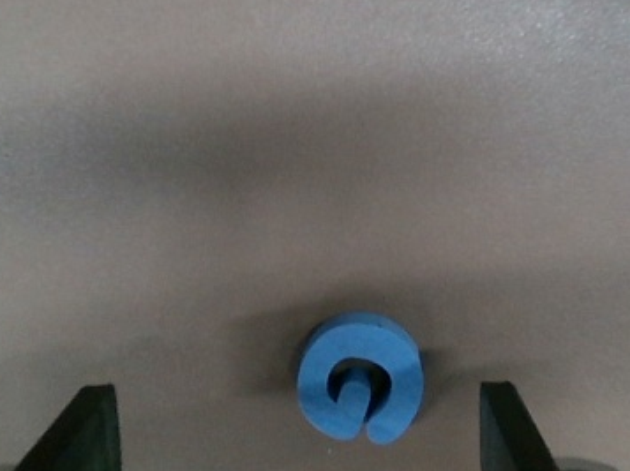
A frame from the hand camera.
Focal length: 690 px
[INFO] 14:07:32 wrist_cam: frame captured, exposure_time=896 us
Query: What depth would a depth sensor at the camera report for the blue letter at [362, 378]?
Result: about 17 cm
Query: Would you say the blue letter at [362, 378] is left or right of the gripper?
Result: right
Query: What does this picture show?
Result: A blue, G-shaped piece lies on a plain greyish-brown surface, with two dark gripper fingers at the bottom edge of the view.
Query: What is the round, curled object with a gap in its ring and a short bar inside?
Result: A blue letter G
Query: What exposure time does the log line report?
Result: The log line reports an exposure time of 896 us.
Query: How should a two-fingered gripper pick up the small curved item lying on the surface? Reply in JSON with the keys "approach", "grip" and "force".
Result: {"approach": "from directly above, with one finger on each side", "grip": "close on the outer edges of the curve", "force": "gentle"}
